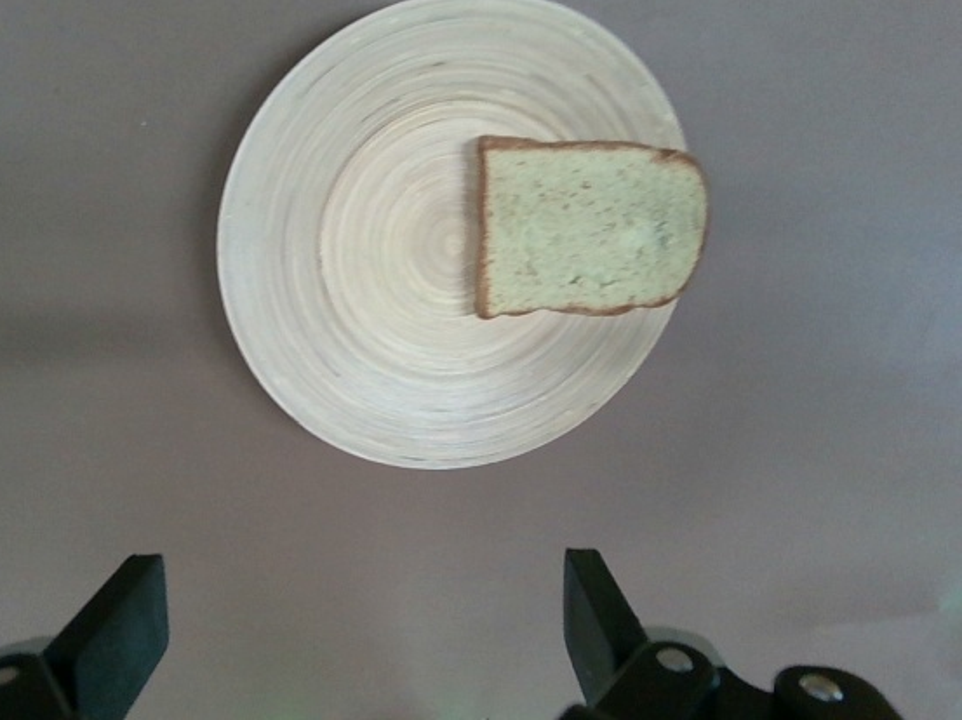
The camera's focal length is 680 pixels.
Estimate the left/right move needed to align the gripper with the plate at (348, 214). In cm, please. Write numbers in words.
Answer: left: three centimetres
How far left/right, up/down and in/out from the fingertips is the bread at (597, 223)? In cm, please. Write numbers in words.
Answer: right: thirteen centimetres / up: nine centimetres / forward: twenty-seven centimetres
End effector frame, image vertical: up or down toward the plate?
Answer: up
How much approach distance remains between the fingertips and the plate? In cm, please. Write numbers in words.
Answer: twenty-six centimetres
